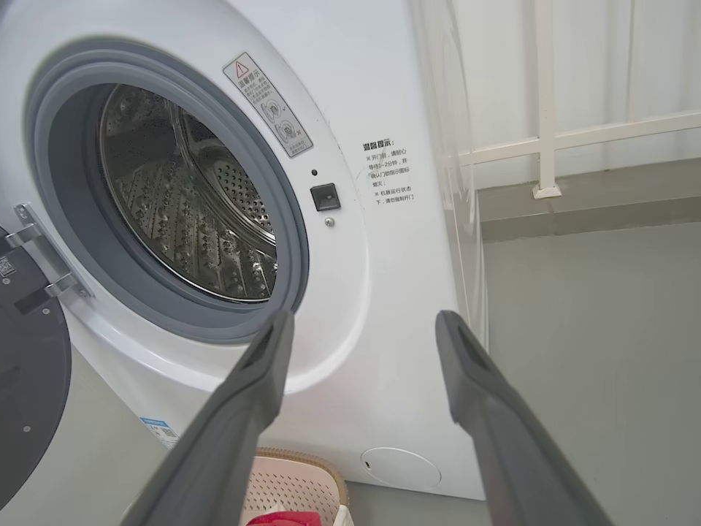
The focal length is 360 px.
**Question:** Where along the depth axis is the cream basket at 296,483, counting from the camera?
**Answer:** approximately 462 mm

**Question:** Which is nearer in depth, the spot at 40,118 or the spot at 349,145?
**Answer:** the spot at 349,145

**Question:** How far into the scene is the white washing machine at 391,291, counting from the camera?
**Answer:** approximately 299 mm

